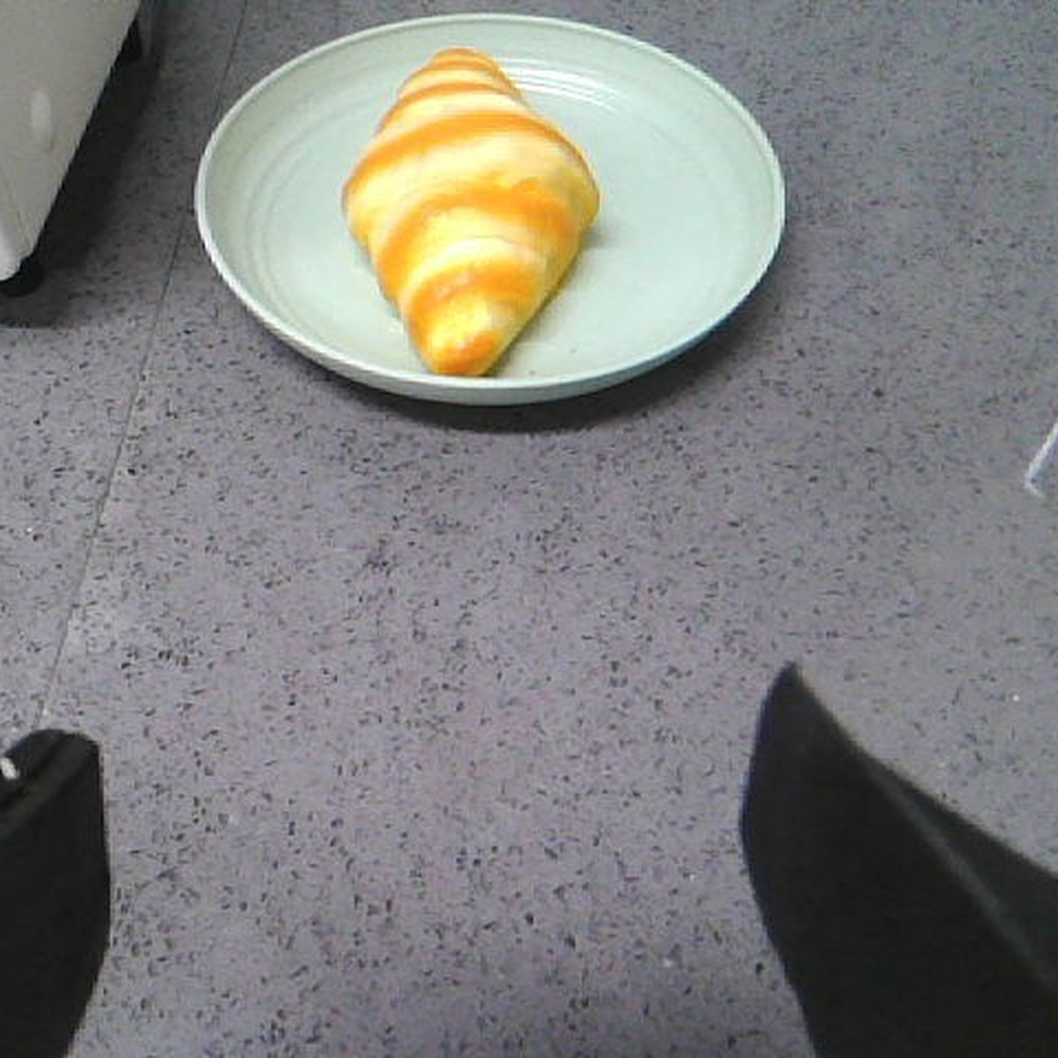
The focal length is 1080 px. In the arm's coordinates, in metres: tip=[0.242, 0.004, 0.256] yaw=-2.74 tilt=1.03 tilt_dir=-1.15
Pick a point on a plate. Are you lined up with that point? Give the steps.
Plate: at (684, 236)
Where the gripper would land, going straight down: below the image
Error right in the image ≈ 0.091 m
Error up in the image ≈ 0.260 m
Image right, in the arm's axes = (cos(yaw), sin(yaw)) = (cos(-2.74), sin(-2.74)) = (-0.920, -0.391)
Image up, in the arm's axes = (-sin(yaw), cos(yaw)) = (0.391, -0.920)
Move = error right × image right + error up × image up = 0.091 × (-0.920, -0.391) + 0.260 × (0.391, -0.920) = (0.018, -0.275) m
New position = tip + move = (0.242, 0.004) + (0.018, -0.275) = (0.260, -0.271) m
Distance to move = √(0.018² + (-0.275)²) = 0.276 m
Lined up (within 0.02 m)? 0.276 ≥ 0.02, so no
